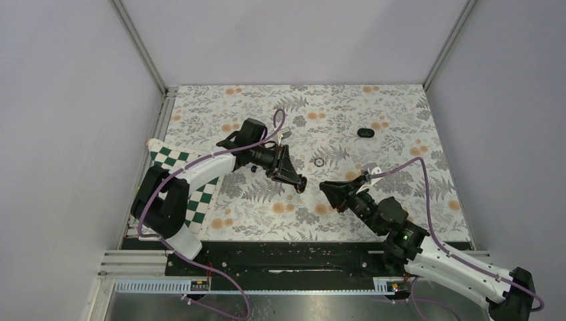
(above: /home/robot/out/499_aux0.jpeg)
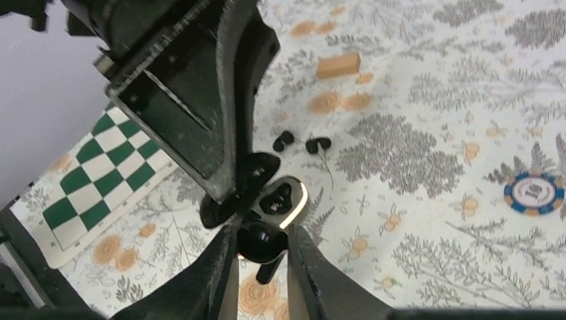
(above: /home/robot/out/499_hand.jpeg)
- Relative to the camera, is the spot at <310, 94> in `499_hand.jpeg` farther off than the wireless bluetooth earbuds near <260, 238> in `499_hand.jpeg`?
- Yes
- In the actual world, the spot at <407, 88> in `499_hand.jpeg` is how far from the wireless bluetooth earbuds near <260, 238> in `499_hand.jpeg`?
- 372 mm
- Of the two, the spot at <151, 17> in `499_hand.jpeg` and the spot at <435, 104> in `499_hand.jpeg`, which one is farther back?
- The spot at <435, 104> in `499_hand.jpeg`
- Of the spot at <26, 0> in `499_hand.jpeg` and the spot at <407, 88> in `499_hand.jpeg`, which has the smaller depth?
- The spot at <26, 0> in `499_hand.jpeg`
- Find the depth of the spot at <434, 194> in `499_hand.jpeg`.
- 370 mm
